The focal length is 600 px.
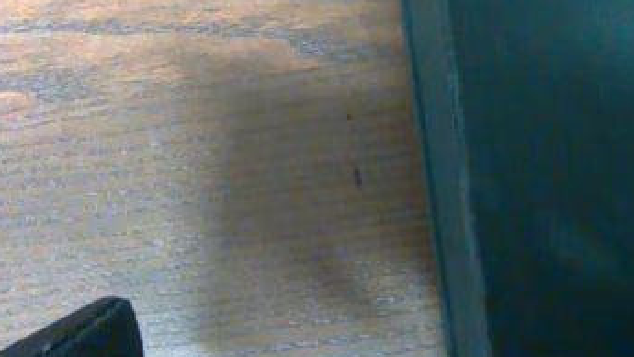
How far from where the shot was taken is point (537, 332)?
94 millimetres

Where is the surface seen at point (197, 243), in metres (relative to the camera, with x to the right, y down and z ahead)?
(-0.034, 0.018, 0.183)

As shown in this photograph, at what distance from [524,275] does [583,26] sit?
0.046 metres

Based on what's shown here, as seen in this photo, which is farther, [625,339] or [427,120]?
[427,120]

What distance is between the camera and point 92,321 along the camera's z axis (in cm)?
9.6

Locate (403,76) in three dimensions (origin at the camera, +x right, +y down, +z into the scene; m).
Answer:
(0.027, -0.032, 0.186)

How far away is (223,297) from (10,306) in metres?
0.059

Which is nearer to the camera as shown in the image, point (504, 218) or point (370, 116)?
point (504, 218)

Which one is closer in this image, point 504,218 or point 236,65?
point 504,218

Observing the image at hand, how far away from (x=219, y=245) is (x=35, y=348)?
0.321 feet

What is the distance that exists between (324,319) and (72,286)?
2.83 inches

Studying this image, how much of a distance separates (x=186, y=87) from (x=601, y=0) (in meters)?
0.128

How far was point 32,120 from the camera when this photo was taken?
0.192 meters

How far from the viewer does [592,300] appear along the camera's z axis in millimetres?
93

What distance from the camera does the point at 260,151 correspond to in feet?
0.609

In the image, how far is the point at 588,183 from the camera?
0.096 meters

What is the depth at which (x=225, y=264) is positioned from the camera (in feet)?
0.597

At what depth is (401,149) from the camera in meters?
0.182

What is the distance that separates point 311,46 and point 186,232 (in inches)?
2.65

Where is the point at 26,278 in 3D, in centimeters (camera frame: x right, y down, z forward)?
(-8.1, 2.8, 18.6)

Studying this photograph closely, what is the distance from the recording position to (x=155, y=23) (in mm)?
194
